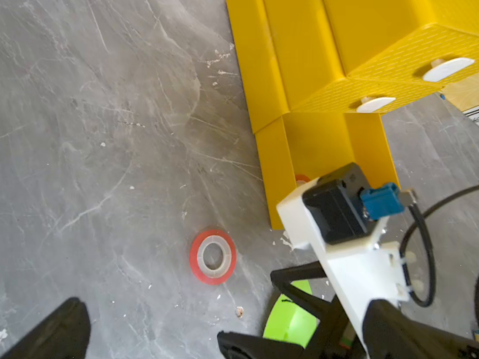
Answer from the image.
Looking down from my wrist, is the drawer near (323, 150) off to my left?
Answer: Nope
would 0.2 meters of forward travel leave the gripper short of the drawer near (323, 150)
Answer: Yep
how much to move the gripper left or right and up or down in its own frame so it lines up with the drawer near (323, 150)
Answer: Right by 0.153 meters, down by 0.110 meters
